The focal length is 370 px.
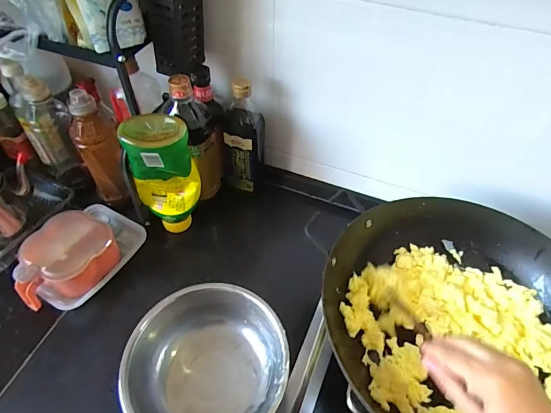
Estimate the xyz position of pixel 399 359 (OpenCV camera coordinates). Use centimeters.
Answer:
(15.7, 19.4, 46.9)

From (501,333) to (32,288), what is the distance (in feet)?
2.191

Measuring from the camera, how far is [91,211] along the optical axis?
2.309 ft

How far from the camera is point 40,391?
1.733 ft

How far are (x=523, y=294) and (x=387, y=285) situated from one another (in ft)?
0.616

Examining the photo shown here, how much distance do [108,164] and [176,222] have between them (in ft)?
0.521

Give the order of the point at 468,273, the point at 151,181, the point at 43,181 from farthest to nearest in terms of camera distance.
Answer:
the point at 43,181 → the point at 151,181 → the point at 468,273

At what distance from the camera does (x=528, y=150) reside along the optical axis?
0.576 m

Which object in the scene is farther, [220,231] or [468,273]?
[220,231]

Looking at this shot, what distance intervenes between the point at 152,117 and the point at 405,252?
16.68 inches

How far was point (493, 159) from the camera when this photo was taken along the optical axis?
605mm

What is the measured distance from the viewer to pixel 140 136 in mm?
543

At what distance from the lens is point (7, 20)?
1.673 feet

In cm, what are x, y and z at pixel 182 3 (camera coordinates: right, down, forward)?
(-12.9, -28.2, 51.6)

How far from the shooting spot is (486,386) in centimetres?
27.8

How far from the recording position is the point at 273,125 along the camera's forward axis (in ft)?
2.297

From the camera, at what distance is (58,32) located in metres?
0.503

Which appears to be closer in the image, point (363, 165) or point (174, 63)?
point (174, 63)

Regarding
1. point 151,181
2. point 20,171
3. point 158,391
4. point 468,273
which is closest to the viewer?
point 158,391

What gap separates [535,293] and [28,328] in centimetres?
74.1

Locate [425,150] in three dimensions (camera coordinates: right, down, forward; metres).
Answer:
(0.262, -0.097, 0.645)

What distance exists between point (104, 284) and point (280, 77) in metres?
0.453

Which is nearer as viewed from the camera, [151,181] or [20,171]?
[151,181]
